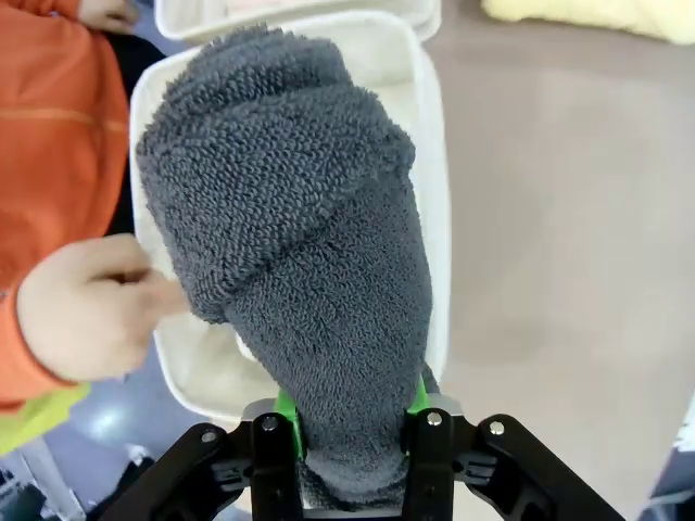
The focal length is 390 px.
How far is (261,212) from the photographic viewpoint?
0.090 m

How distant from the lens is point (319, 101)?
0.089m

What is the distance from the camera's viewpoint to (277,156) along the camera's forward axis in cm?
8.7

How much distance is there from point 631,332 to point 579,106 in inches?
8.86

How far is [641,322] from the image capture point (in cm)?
31.3

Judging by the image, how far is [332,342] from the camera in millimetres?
105

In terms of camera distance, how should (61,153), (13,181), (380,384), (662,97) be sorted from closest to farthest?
1. (380,384)
2. (662,97)
3. (13,181)
4. (61,153)

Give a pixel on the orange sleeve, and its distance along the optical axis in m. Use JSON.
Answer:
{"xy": [54, 121], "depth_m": 0.369}

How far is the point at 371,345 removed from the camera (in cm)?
10.8

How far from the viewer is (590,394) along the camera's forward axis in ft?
1.125

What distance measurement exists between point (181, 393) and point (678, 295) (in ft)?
1.588

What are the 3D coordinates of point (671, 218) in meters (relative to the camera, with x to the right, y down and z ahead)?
(0.312, -0.046, 0.284)

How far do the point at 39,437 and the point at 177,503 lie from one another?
3.456m

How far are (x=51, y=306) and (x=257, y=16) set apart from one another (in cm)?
23.9

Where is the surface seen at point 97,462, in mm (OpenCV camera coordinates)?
(-1656, 1302, 2007)

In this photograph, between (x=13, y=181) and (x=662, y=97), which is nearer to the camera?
(x=662, y=97)

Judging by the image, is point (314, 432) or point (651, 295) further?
point (651, 295)

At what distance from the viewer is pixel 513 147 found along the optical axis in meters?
0.318
